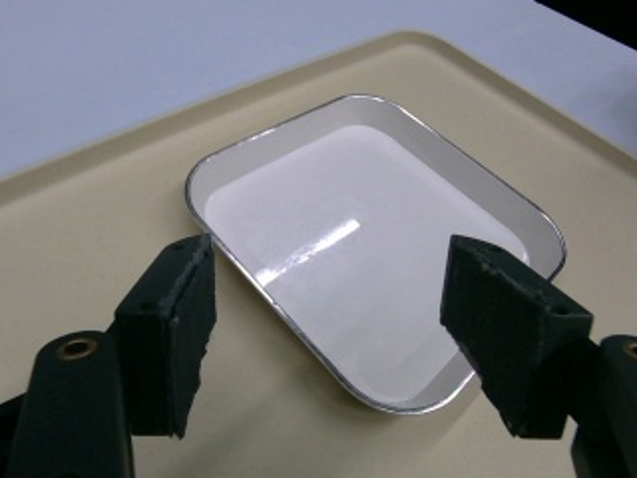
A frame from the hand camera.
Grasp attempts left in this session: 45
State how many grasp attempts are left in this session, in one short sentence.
There are 45 grasp attempts left.

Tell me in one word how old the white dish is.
Unknown

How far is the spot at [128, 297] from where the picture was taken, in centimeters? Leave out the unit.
7.1

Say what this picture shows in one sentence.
An empty white dish with a shiny rim sits on a beige tray, with two dark gripper fingers in the foreground.

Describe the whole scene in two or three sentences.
A shallow white dish with rounded corners and a metallic-looking rim rests on a larger beige tray, which lies on a pale bluish surface. The dish is empty and has a bright streak of reflected light on its bottom. Two dark gripper fingers reach in from the lower left and lower right.

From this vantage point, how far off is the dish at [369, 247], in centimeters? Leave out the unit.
22.6

